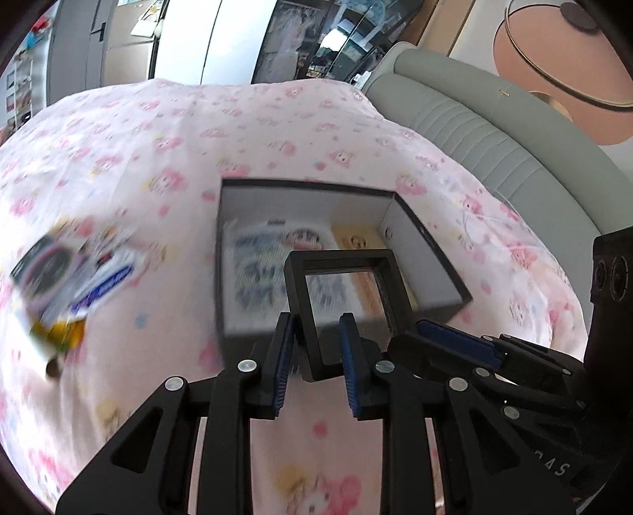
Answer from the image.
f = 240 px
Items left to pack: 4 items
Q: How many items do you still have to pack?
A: I still have 4 items to pack.
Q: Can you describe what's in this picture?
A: My black gripper is holding a dark frame-shaped object over a bed with pink patterned bedding, where an open box and a small pile of mixed items are lying.
Q: which of the grey padded headboard at (495, 159) and the point at (348, 301) does the camera see from farther away
A: The grey padded headboard at (495, 159)
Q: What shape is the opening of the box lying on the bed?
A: Roughly rectangular
